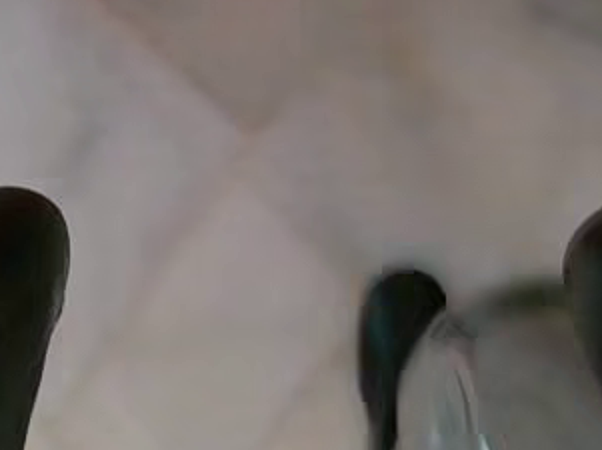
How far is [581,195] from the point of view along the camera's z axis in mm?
630

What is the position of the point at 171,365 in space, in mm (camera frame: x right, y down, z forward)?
(-102, 109, 625)

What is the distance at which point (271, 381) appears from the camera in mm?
623

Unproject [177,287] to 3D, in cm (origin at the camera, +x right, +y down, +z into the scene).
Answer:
(-9.7, 4.8, 62.4)

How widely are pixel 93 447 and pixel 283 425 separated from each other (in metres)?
0.151

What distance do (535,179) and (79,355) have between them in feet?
1.248

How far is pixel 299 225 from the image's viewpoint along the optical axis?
0.622 m

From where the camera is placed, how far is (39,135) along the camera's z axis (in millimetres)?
633

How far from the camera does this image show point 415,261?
0.618 meters

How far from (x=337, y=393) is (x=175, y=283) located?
15.1 centimetres

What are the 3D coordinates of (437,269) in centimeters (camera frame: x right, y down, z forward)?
(10.3, 3.4, 61.8)

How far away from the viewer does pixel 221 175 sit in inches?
24.68

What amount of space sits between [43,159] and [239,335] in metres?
0.210

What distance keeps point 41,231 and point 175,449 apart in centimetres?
56.2

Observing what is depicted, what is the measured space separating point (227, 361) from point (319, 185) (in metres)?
0.154

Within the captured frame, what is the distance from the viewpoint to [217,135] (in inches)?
24.79

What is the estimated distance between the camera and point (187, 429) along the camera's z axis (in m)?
0.625

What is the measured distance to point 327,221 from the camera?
0.622 meters
